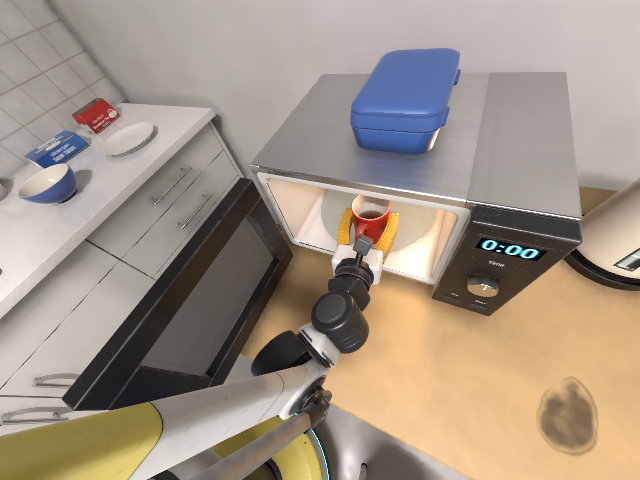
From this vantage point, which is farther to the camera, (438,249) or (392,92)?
(438,249)

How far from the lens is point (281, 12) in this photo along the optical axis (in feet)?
2.087

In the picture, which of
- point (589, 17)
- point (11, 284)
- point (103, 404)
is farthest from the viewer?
point (11, 284)

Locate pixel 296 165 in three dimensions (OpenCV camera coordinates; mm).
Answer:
(-42, -132, 431)

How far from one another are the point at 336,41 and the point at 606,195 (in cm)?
78.2

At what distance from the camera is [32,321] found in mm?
668

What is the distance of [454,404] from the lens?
1.424ft

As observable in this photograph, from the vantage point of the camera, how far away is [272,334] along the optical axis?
565 mm

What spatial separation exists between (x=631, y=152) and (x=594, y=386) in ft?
1.812

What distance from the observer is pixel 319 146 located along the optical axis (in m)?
0.450

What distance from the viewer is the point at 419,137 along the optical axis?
1.166 feet

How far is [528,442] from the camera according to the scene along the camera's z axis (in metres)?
0.391

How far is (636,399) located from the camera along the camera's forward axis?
1.296ft

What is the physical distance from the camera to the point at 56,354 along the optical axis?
0.735m

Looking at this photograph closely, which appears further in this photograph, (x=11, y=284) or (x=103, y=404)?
(x=11, y=284)

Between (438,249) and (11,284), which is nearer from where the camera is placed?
(438,249)

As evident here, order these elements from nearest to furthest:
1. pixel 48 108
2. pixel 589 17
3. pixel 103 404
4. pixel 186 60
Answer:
pixel 103 404, pixel 589 17, pixel 186 60, pixel 48 108

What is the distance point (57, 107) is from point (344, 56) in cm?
119.9

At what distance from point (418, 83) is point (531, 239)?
0.268m

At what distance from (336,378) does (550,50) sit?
0.795 metres

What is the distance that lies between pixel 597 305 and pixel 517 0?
60.6 cm

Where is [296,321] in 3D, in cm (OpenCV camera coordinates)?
(-5.5, 19.1, 57.1)

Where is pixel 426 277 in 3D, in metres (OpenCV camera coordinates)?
(0.232, 0.082, 0.529)
